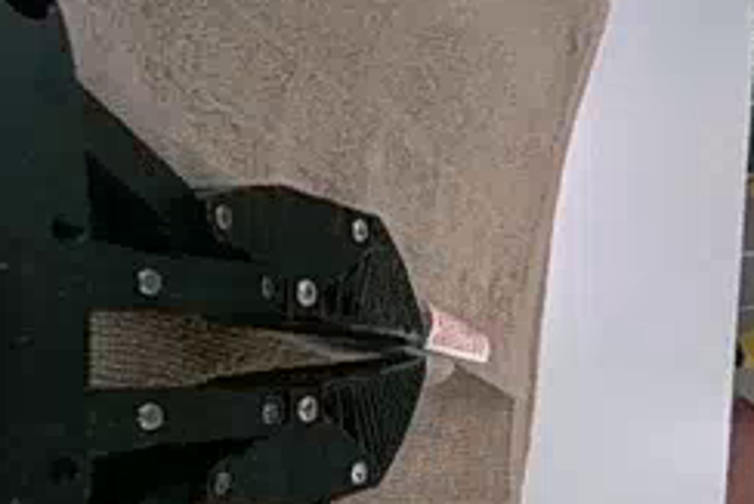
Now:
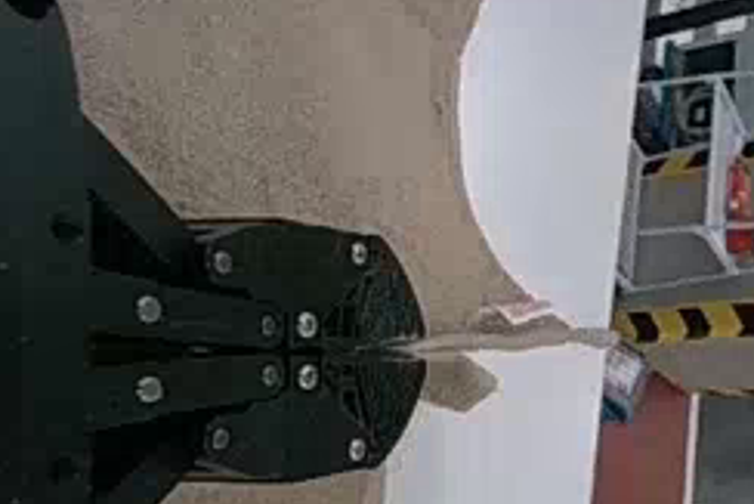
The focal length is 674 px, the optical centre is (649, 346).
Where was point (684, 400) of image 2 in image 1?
out of view
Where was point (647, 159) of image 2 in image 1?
hidden
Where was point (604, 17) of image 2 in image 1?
[722, 47]
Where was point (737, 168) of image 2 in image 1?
out of view
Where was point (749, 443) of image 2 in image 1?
out of view
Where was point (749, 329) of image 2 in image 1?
out of view
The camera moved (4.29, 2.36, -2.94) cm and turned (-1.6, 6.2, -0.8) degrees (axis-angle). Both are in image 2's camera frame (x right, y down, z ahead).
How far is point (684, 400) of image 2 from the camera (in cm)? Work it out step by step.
Match in image 1: out of view, so can't triangulate
Estimated depth ≈ 307.8 cm
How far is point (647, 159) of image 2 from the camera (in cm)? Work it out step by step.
Match in image 1: hidden, so can't triangulate
Estimated depth ≈ 252.6 cm
